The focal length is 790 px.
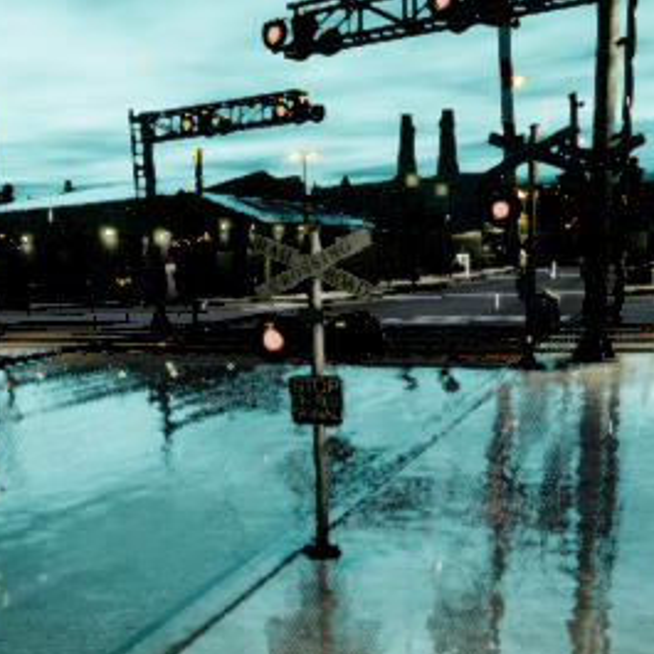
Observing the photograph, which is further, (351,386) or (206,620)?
(351,386)

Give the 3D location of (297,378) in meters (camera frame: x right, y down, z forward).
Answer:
(-0.28, 0.49, 6.85)

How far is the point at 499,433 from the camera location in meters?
11.7

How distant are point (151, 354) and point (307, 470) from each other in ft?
49.7

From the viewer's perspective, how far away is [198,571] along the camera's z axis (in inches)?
286

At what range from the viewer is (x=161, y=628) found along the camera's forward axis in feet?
17.9

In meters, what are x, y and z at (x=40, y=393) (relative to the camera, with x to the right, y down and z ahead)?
(-7.02, 1.69, 18.60)

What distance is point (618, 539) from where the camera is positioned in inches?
286

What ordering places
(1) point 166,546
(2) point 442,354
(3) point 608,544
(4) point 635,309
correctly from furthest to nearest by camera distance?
(4) point 635,309 > (2) point 442,354 > (1) point 166,546 > (3) point 608,544

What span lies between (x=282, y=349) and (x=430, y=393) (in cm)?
1044

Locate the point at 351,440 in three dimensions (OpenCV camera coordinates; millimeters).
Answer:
(358, 1898, 12674)

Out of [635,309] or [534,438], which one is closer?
[534,438]

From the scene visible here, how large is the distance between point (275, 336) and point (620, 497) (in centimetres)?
430

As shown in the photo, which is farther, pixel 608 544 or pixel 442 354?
pixel 442 354

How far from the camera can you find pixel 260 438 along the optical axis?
13023 millimetres

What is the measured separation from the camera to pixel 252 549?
25.1 feet

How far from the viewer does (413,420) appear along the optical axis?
14094 mm

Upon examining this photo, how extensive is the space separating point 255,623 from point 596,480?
5.09 meters

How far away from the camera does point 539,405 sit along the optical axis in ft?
45.1

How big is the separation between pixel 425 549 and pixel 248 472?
427 cm

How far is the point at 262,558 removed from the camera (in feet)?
22.3

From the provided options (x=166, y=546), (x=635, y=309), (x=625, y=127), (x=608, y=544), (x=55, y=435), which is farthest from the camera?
(x=635, y=309)

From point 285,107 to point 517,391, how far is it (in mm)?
18531
